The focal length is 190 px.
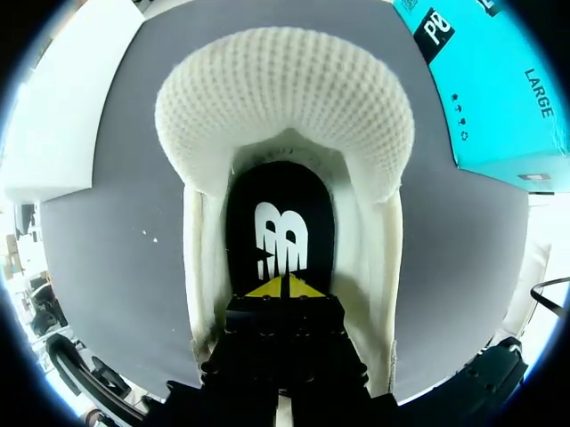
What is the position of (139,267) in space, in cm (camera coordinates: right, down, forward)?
(-14.4, 5.7, 13.7)

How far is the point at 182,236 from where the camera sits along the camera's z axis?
0.136m

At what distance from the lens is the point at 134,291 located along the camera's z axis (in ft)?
0.456

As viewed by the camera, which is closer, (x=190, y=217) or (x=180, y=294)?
(x=190, y=217)

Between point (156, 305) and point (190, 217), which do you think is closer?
point (190, 217)

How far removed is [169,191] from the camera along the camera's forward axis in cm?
13.4

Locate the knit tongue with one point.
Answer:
(285, 99)

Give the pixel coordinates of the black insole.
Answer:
(280, 223)

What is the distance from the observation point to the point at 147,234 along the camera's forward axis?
136mm

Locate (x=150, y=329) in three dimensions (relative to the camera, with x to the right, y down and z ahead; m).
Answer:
(-0.158, 0.139, 0.141)

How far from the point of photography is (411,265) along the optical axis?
0.448 feet

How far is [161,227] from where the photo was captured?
0.444ft

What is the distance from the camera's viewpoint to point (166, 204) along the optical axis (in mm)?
134

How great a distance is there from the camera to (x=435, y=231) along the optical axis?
0.135 metres

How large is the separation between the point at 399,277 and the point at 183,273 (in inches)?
7.36

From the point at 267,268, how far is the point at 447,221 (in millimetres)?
173

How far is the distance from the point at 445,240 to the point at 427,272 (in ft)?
0.121

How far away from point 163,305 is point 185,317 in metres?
0.027
